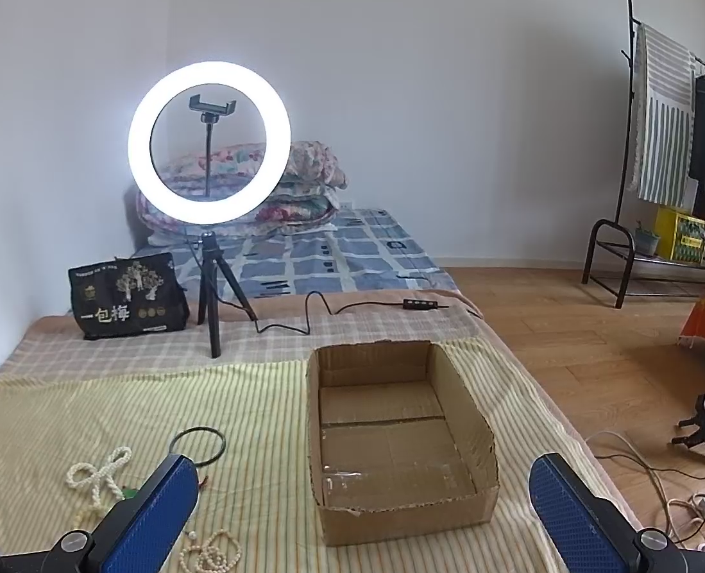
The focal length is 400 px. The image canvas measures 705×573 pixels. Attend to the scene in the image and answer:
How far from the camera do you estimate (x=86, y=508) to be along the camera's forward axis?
12.00 inches

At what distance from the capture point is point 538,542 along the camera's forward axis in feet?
0.92

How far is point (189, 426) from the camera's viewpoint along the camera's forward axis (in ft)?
1.46

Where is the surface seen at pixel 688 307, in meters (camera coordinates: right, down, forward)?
(1.880, 0.034, 1.631)

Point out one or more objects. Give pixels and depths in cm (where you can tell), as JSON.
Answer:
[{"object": "bangle", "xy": [198, 446]}, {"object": "empty cardboard box", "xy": [401, 441], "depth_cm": 41.9}, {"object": "small strand", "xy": [210, 559]}, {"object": "cable", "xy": [308, 320]}, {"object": "clothes rack", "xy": [625, 129]}]

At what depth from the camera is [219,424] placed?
17.83 inches

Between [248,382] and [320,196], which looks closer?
[248,382]

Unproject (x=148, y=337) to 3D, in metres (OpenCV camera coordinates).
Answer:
(-0.378, 0.084, 0.659)

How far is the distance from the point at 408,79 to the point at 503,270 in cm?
108.6

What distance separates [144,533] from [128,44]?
1.59m

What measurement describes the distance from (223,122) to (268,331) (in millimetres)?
1311

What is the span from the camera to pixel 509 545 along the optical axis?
0.930 ft

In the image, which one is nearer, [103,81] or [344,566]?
[344,566]

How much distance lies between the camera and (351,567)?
276 millimetres

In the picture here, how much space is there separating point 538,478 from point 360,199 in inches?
71.51

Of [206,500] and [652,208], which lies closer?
[206,500]

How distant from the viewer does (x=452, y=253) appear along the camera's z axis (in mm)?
1995

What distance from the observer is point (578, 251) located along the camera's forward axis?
2045mm
